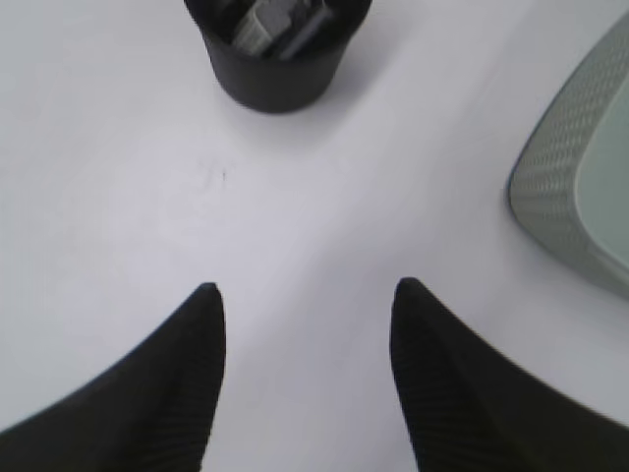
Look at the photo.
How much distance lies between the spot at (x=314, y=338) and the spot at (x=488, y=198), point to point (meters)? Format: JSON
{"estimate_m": 0.142}

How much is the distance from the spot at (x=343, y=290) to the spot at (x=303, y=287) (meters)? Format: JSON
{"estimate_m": 0.025}

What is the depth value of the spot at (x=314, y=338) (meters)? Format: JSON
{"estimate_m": 0.301}

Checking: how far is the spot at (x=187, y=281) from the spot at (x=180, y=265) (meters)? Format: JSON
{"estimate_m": 0.010}

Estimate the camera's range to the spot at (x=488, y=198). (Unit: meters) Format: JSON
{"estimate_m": 0.308}

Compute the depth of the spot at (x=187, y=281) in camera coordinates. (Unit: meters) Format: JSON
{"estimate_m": 0.293}

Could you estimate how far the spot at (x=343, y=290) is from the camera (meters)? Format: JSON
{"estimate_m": 0.302}

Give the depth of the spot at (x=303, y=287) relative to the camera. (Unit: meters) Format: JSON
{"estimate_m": 0.300}

